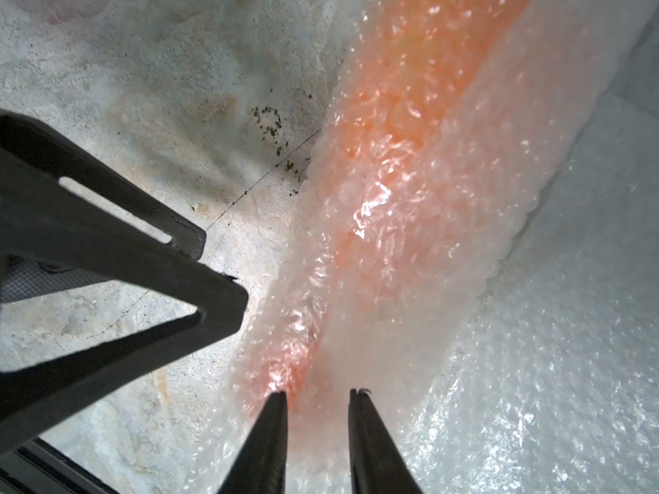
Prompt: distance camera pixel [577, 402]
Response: 17.6 centimeters

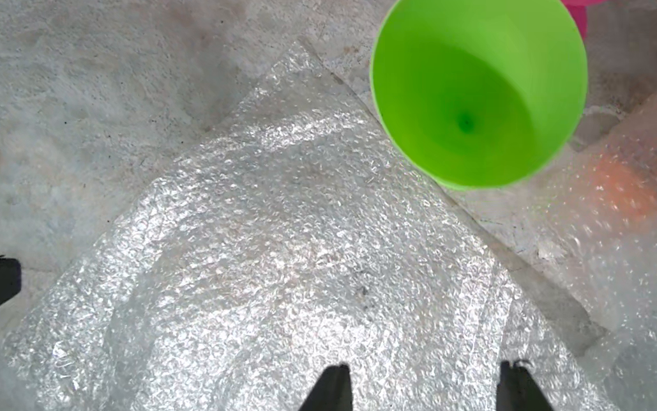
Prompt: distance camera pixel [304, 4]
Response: 33.7 centimeters

